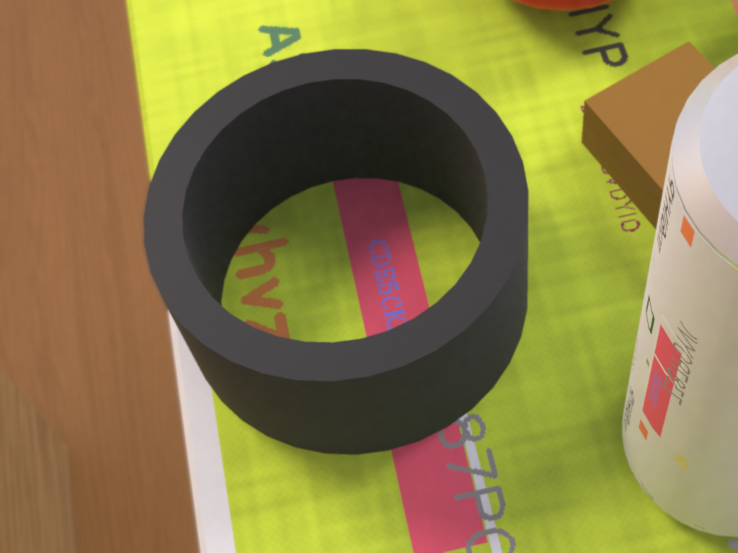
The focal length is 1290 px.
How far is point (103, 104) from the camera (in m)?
1.414
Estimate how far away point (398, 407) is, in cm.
31.5
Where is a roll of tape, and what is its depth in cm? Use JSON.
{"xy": [303, 149], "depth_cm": 36.1}
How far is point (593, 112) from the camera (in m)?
0.356
